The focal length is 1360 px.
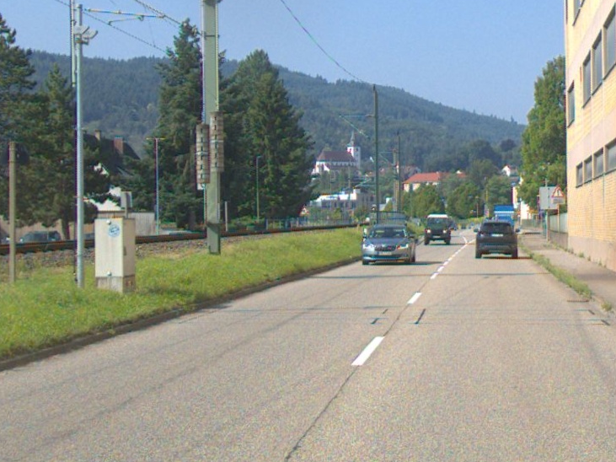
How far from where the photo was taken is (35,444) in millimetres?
10274

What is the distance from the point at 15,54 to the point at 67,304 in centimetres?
5378

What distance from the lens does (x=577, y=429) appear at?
10.5 metres

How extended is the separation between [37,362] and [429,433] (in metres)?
6.92

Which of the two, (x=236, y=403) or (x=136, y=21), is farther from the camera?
(x=136, y=21)

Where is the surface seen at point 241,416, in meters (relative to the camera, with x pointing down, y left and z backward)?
(1.46, 0.54, -11.39)

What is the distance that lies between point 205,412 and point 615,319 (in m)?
12.1

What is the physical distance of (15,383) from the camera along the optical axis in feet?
46.6

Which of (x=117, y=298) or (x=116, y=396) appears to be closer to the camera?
(x=116, y=396)

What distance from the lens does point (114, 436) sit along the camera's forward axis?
418 inches

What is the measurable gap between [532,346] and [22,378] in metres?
6.45

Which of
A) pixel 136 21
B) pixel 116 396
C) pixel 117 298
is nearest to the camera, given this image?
pixel 116 396

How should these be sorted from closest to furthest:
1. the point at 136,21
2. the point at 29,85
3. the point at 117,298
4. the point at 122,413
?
1. the point at 122,413
2. the point at 117,298
3. the point at 136,21
4. the point at 29,85

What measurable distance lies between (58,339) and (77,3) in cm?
849

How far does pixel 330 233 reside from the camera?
214 ft

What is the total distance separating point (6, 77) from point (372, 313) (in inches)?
2020

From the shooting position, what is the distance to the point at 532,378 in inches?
548

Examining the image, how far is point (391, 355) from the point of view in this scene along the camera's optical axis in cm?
1657

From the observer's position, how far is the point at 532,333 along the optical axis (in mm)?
19462

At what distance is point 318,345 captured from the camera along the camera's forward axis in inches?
714

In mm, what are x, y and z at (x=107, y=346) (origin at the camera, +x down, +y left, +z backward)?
(1446, 2608, -18477)

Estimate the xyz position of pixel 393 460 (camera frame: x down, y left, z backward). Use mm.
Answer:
(1473, -575, -9172)
